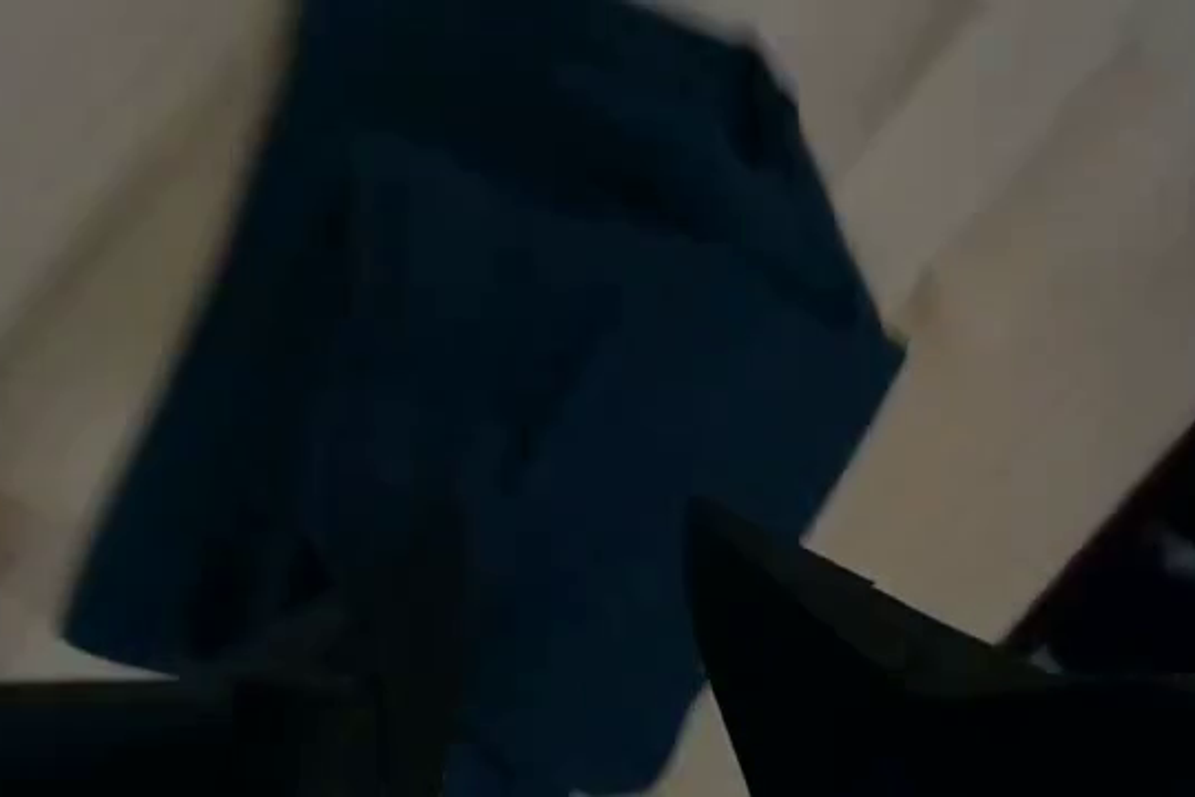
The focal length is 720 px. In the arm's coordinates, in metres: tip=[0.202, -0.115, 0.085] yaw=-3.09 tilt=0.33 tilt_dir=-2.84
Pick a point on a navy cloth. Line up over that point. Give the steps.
Navy cloth: at (516, 311)
Spot straight below the gripper: (453, 391)
Offset right in the picture ≈ 0.017 m
Offset up in the picture ≈ 0.021 m
Picture right, in the arm's axes = (cos(yaw), sin(yaw)) = (cos(-3.09), sin(-3.09)) = (-0.999, -0.052)
Picture up, in the arm's axes = (-sin(yaw), cos(yaw)) = (0.052, -0.999)
Move = offset right × picture right + offset up × picture up = 0.017 × (-0.999, -0.052) + 0.021 × (0.052, -0.999) = (-0.016, -0.022) m
New position = tip + move = (0.202, -0.115) + (-0.016, -0.022) = (0.186, -0.137) m
Length of the move = √((-0.016)² + (-0.022)²) = 0.027 m
Lined up already (within 0.02 m)? 0.027 ≥ 0.02, so no
